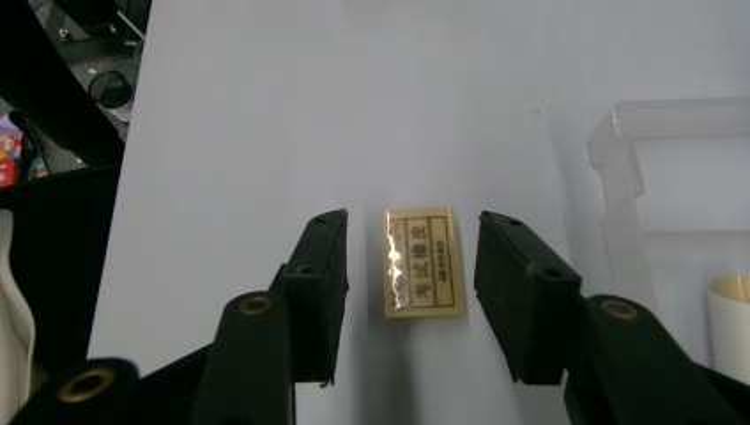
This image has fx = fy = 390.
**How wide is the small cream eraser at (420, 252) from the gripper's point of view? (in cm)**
2.2

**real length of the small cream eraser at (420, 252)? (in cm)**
3.2

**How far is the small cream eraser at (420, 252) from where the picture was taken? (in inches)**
4.6

